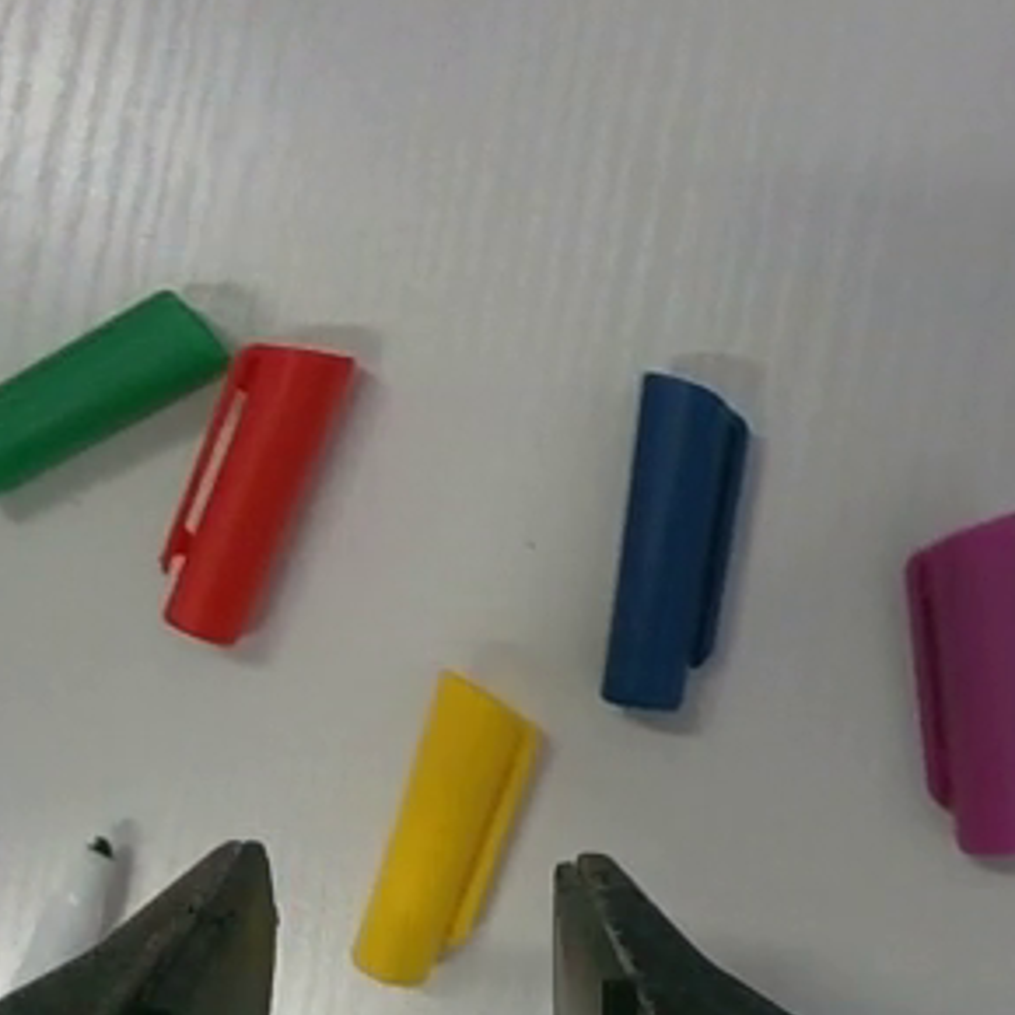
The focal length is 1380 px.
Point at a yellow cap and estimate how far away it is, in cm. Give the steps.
Pixel: (449, 827)
Edges: (404, 985), (494, 698)
Span in pixels = √((494 - 404)² + (985 - 698)²) = 301 px
True span ≈ 4.0 cm
Depth = focal length · true span / span in pixels = 1380 · 4.0 / 301 = 18.3 cm
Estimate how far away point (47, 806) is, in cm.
19.5
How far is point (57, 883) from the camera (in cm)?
19.6
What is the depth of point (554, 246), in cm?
17.9
